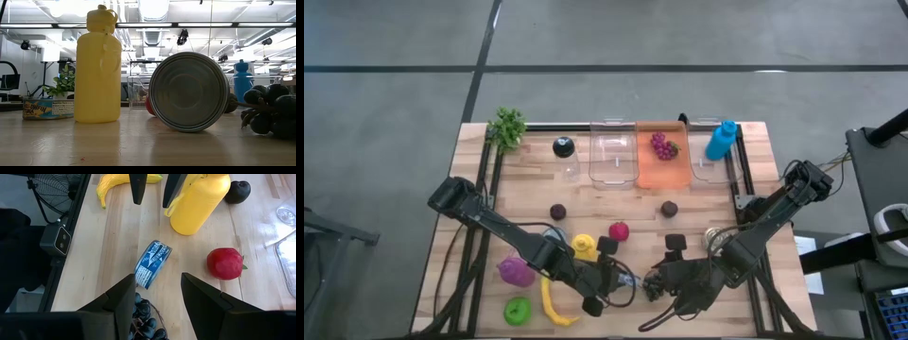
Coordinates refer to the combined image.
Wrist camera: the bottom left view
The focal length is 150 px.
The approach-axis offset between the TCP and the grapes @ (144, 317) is 98 mm.
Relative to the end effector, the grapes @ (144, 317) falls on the left.
